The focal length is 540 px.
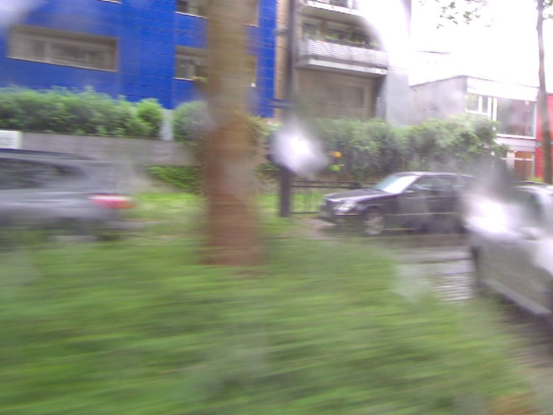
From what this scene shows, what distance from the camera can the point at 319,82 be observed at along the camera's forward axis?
94.9 feet

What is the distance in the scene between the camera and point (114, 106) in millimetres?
21519

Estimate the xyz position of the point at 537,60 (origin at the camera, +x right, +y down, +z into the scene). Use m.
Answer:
(7.93, -4.32, 15.39)

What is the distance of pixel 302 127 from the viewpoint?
78.2 feet

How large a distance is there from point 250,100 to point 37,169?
3831 millimetres

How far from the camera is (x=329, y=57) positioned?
27864 millimetres

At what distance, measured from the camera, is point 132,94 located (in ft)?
73.1

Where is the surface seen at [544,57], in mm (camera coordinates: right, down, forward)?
(8168, -4434, 15374)

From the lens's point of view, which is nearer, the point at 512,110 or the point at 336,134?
the point at 336,134

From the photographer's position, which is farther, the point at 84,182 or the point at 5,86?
the point at 5,86

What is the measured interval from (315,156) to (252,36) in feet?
64.6

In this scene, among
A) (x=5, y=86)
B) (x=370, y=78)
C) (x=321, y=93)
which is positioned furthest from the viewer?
(x=370, y=78)

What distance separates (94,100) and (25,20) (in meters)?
5.95

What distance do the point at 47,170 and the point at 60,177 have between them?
0.53ft

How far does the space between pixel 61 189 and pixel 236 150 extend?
3.75 metres

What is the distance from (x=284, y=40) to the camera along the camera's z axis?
1271cm

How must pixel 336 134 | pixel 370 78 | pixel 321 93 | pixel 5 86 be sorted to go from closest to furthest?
pixel 5 86
pixel 336 134
pixel 321 93
pixel 370 78

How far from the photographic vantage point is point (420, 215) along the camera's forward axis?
13807 mm

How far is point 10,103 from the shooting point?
20.4 metres

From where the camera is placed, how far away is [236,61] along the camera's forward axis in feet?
14.5

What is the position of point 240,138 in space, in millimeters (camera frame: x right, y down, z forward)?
(-272, -519, 4397)

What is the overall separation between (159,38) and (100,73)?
2788 mm

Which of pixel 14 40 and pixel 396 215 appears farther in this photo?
pixel 14 40
